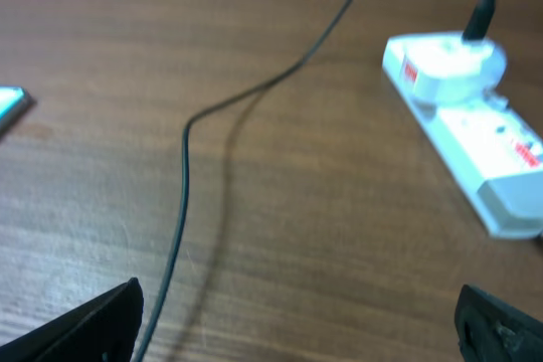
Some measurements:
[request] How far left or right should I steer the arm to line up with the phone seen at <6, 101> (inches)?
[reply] I'd say 9.7 inches left.
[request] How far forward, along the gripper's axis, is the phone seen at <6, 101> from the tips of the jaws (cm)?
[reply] Around 20.0 centimetres to go.
